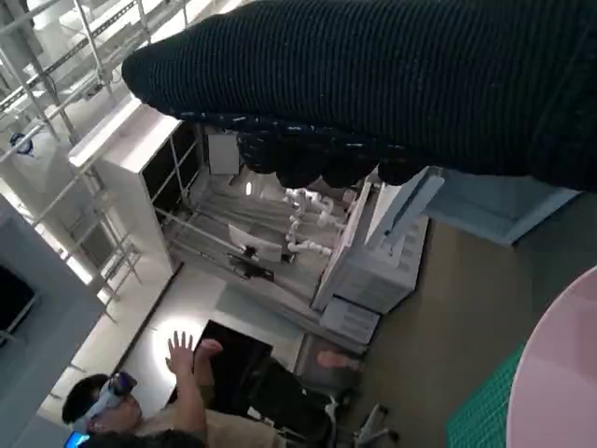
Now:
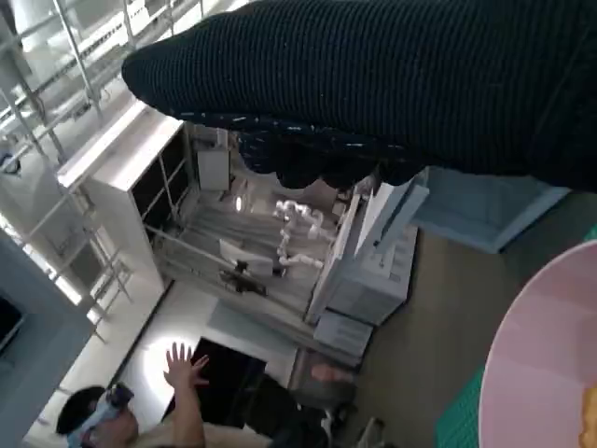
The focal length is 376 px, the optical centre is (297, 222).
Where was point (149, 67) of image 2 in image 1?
on the gripper
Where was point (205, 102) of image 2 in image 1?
on the gripper
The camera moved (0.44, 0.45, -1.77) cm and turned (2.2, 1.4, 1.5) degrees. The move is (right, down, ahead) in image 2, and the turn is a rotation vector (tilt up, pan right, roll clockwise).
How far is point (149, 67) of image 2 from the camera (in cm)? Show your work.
In image 1: it moves with the camera, so can't triangulate
Depth by eye ≈ 8.8 cm
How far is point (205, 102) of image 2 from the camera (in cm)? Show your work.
In image 1: it moves with the camera, so can't triangulate
Depth by eye ≈ 8.7 cm
